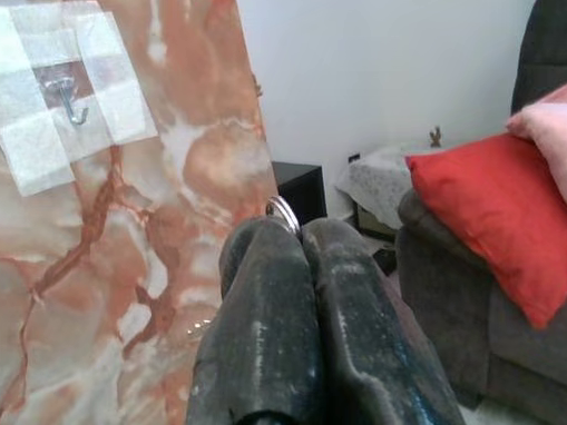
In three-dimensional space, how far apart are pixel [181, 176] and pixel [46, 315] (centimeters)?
14 cm.
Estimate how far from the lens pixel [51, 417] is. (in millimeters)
285 mm.
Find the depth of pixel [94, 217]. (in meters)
0.30 m.
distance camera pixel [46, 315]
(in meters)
0.28 m.
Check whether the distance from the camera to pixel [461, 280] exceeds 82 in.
No.
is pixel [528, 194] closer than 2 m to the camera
Yes.
